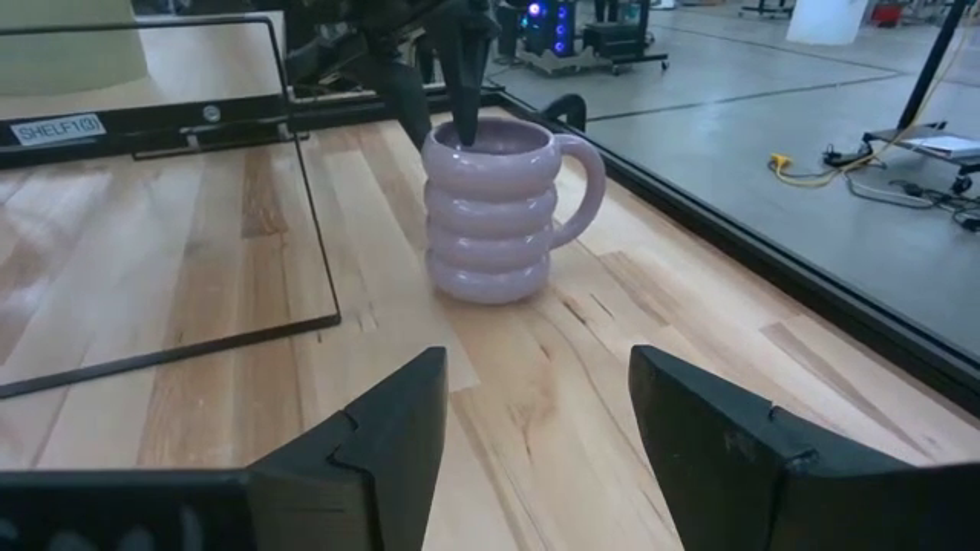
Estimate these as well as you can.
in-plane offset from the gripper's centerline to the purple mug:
Left: 0.4 inches and up: 0.0 inches
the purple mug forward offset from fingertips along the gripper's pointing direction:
7.4 inches
